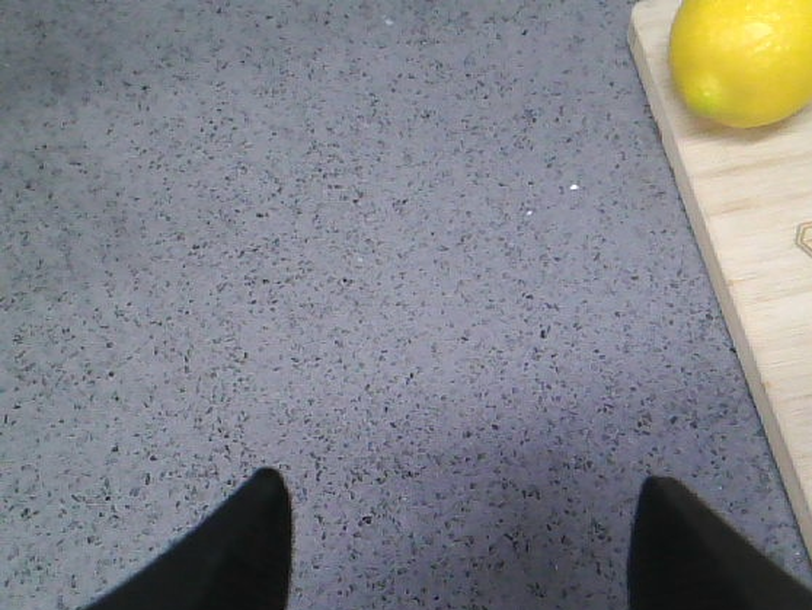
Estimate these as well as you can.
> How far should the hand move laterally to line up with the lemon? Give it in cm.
right 10.7 cm
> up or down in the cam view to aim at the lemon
up
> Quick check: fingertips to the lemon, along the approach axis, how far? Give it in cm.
~18.3 cm
